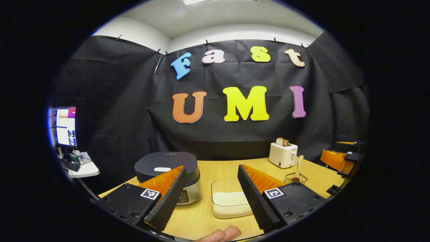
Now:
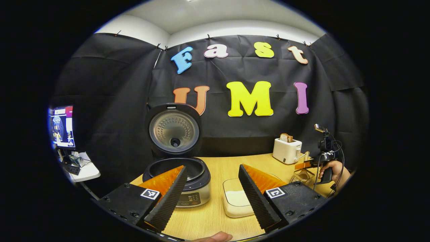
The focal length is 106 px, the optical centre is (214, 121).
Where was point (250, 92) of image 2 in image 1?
[245, 97]
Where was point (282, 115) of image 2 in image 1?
[278, 119]
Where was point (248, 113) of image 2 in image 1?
[244, 118]
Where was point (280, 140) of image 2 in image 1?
[276, 144]
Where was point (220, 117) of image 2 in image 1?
[216, 122]
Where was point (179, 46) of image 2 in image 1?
[179, 52]
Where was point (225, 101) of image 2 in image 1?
[221, 106]
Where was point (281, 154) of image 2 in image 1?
[277, 158]
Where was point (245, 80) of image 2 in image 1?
[241, 85]
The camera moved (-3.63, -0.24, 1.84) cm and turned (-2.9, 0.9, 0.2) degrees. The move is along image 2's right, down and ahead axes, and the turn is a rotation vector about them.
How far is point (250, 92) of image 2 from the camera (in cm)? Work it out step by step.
Match in image 1: (245, 97)
Lens distortion: too large to triangulate
Depth by eye ≈ 66.2 cm
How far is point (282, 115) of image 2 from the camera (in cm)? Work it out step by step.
Match in image 1: (278, 119)
Lens distortion: too large to triangulate
Depth by eye ≈ 61.6 cm
